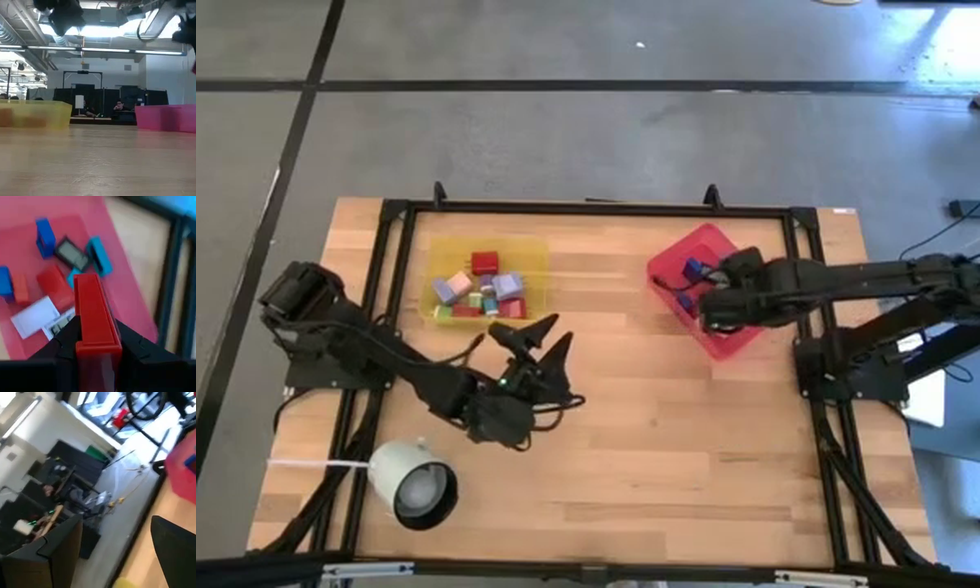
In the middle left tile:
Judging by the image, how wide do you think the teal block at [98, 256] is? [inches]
1.0 in
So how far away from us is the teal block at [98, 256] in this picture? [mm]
276 mm
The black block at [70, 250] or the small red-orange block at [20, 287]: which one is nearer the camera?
the small red-orange block
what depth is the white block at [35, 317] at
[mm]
251 mm
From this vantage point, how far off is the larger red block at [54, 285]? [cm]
25.9 cm
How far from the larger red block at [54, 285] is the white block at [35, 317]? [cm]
5.3 cm
